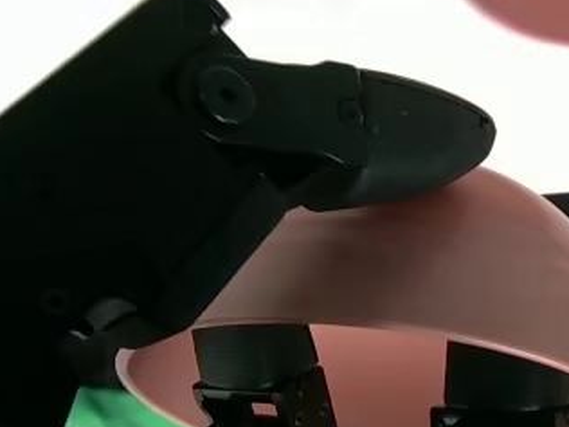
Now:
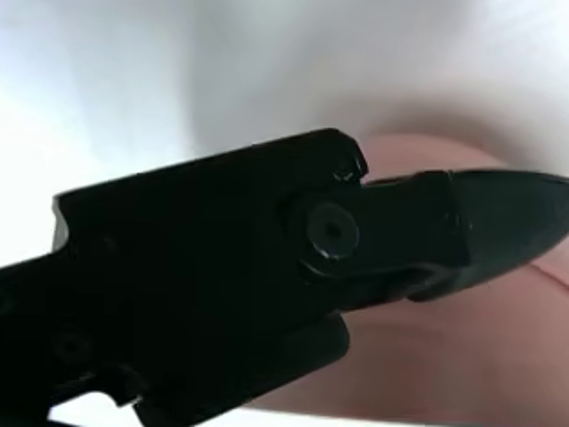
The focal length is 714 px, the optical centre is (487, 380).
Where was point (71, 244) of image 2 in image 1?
on the gripper
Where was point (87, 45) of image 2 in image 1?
out of view
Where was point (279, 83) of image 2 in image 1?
out of view
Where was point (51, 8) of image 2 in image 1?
out of view
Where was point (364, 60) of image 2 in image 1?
out of view
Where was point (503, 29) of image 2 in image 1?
out of view
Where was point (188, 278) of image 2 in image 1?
on the gripper
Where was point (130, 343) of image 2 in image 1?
on the gripper
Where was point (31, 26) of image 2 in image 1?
out of view
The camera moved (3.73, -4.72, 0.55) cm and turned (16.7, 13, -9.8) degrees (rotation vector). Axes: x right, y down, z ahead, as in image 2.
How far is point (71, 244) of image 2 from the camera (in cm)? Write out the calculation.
In image 1: it moves with the camera, so can't triangulate
Depth: about 7.2 cm
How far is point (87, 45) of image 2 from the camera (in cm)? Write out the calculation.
In image 1: out of view, so can't triangulate
Depth: about 19.0 cm
